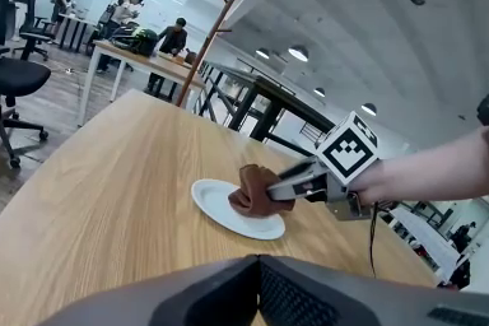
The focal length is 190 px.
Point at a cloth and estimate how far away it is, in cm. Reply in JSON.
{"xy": [256, 191], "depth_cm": 31.7}
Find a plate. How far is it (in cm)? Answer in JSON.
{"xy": [228, 213], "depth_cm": 30.7}
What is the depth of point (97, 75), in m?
2.649
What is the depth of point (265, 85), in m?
0.848
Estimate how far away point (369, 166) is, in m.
0.266
